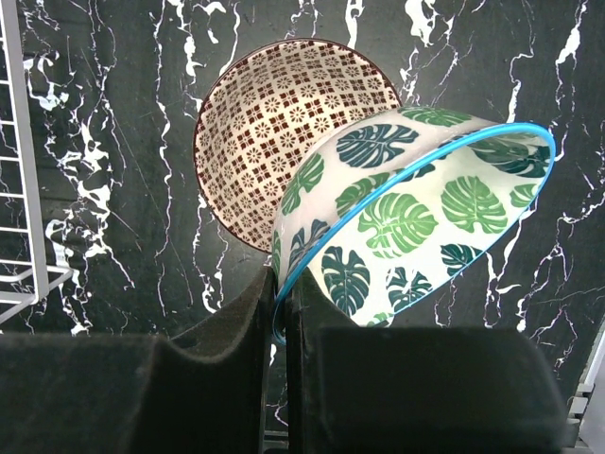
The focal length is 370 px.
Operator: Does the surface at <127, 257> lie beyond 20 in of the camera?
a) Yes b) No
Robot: b
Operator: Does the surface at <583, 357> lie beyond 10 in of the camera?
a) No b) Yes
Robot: b
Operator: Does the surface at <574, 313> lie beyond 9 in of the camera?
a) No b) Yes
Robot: b
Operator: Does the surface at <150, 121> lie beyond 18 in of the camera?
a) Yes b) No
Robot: b
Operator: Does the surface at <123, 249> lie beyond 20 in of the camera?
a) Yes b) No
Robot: b
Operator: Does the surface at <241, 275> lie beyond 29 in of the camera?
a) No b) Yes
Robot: a
